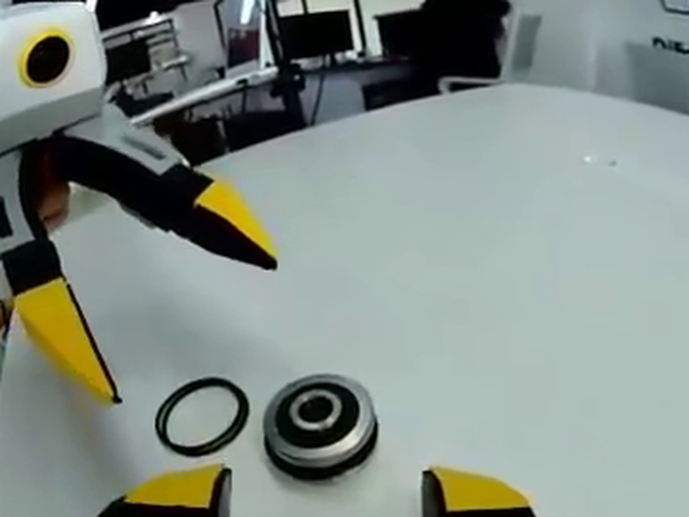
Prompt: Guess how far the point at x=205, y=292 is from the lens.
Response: 0.265m

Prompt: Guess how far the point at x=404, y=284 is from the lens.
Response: 0.242m

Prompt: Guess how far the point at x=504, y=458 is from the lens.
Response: 0.131m

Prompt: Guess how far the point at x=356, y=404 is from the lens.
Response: 0.144m

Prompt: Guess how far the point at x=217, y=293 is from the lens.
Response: 0.261m

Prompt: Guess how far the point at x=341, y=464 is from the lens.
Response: 0.129m

